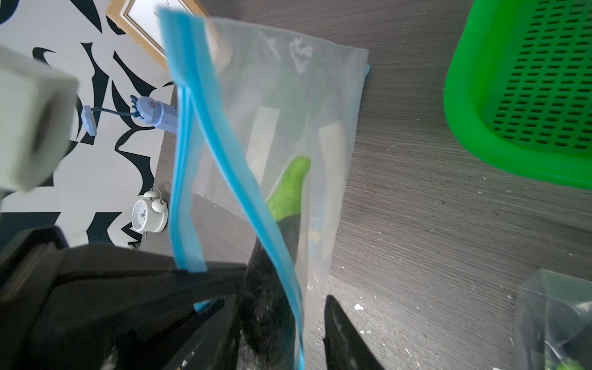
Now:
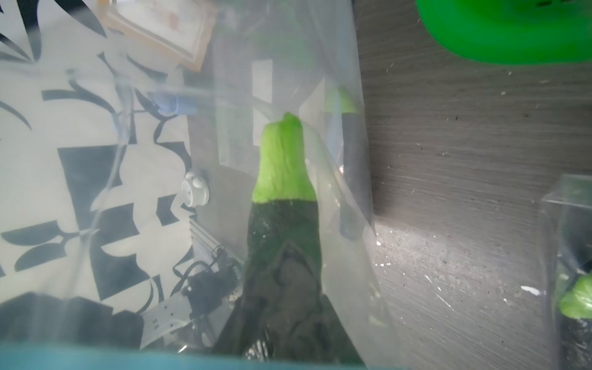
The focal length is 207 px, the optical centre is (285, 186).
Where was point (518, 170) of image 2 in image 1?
[490, 257]
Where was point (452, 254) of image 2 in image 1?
[433, 328]
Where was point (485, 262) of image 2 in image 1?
[462, 340]
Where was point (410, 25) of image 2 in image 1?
[410, 121]
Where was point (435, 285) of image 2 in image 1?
[414, 360]
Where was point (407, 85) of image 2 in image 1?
[404, 166]
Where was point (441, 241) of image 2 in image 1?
[423, 313]
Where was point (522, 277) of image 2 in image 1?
[493, 358]
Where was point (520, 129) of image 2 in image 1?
[492, 223]
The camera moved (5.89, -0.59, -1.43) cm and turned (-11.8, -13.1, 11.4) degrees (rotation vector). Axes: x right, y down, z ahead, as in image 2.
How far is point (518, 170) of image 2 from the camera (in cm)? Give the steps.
Same point in image 1: (490, 257)
Lens distortion: small
With the camera's turn undone = (490, 257) rotated by (11.8, 13.1, -11.4) degrees = (613, 169)
Shift in x = 613 - 518 = 95 px
Pixels from centre = 613 - 285 = 328 px
Depth = (focal length * move right - pixels from centre * move ahead) / shift = (207 * 5.89 - 328 * (-1.43)) / 95 = (1219.23 - (-469.04)) / 95 = 1688.27 / 95 = 17.8 cm
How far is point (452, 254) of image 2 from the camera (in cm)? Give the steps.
Same point in image 1: (433, 328)
Lens distortion: small, but non-square pixels can throw off triangulation
Depth by eye ≈ 22.2 cm
